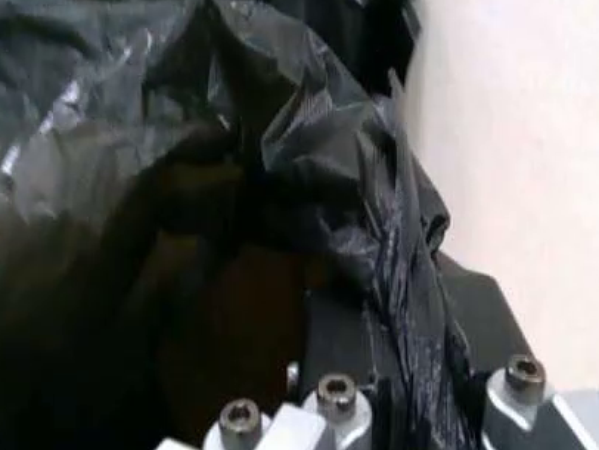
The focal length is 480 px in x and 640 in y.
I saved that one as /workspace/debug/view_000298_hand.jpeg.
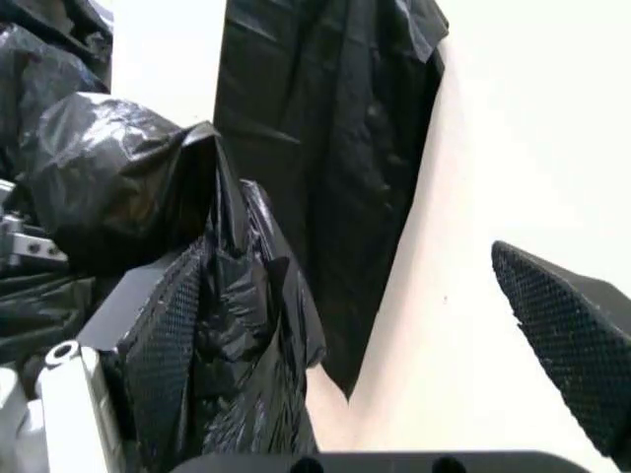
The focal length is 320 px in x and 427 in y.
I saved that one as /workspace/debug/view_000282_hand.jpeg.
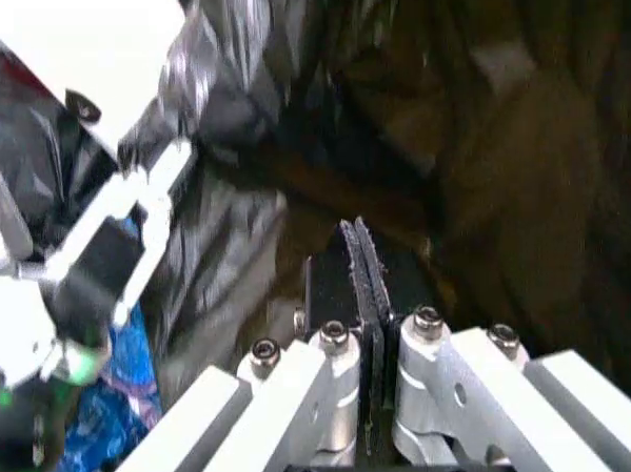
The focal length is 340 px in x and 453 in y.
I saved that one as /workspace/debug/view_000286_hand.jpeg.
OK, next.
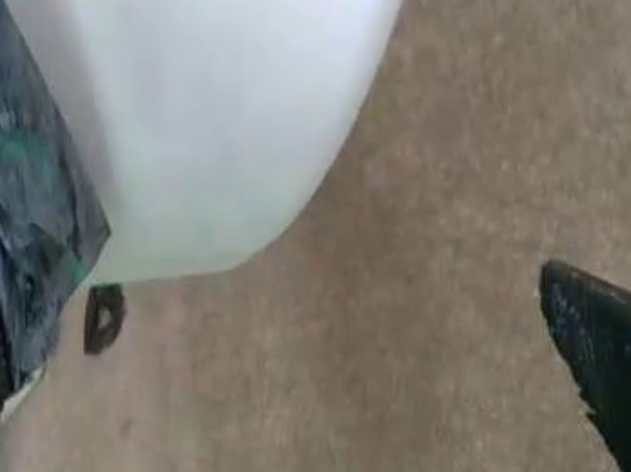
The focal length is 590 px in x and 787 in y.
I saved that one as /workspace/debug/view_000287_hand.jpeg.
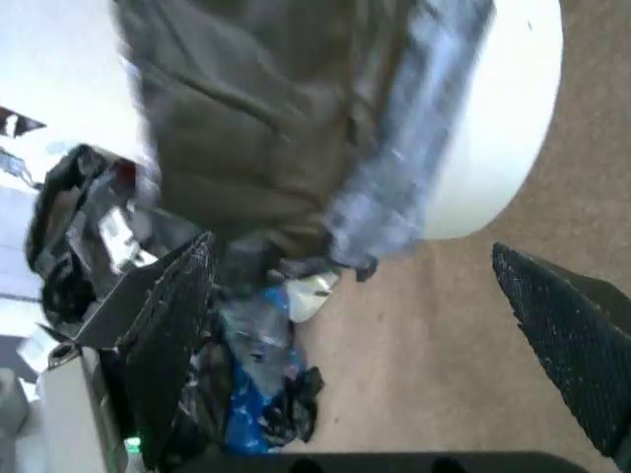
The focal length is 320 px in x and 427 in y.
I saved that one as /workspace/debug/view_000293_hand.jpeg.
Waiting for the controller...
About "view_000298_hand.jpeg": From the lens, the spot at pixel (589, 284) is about 13.1 inches away.
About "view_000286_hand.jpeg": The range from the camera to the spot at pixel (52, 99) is 24.4 inches.
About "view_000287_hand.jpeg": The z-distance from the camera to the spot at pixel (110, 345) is 22.3 inches.
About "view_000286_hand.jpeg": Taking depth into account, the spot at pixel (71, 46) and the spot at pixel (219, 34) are 21.1 inches apart.
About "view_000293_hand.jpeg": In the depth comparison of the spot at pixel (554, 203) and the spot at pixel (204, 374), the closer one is the spot at pixel (554, 203).
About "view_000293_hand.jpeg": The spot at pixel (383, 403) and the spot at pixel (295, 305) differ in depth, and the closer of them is the spot at pixel (383, 403).
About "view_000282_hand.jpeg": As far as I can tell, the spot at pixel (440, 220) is 15.7 inches from the camera.
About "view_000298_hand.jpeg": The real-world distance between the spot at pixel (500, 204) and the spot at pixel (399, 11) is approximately 5.2 inches.
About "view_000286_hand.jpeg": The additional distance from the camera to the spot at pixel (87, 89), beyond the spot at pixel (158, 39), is 4.0 inches.
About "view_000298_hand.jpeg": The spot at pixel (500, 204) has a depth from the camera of 14.2 inches.
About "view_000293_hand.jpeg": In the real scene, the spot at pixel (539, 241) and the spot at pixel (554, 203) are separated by 1.7 inches, point to point.
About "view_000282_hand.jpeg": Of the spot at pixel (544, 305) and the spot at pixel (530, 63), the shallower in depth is the spot at pixel (544, 305).
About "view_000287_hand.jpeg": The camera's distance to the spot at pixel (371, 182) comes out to 17.7 inches.
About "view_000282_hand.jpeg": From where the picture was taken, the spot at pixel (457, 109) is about 14.8 inches away.
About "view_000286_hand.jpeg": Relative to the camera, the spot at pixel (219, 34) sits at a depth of 7.3 inches.
